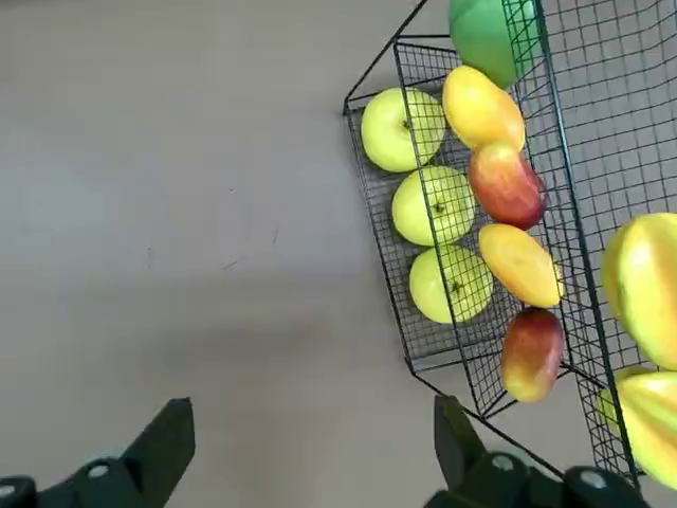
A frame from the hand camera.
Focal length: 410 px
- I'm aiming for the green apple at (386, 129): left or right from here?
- right
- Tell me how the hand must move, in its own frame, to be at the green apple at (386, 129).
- right: 6.7 cm, up: 17.3 cm, forward: 39.4 cm
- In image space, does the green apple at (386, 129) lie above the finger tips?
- yes
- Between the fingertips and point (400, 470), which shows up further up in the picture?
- the fingertips
